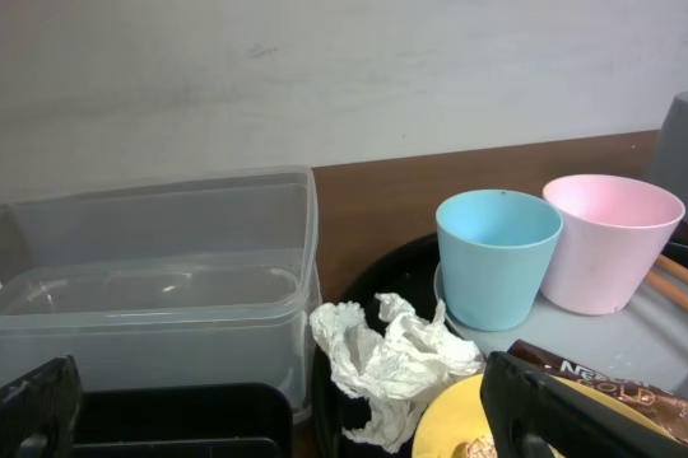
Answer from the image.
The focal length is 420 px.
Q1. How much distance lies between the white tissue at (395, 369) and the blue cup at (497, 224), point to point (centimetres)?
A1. 14.0 centimetres.

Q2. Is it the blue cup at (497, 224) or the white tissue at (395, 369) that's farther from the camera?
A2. The blue cup.

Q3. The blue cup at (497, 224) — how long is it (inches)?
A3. 4.0 inches.

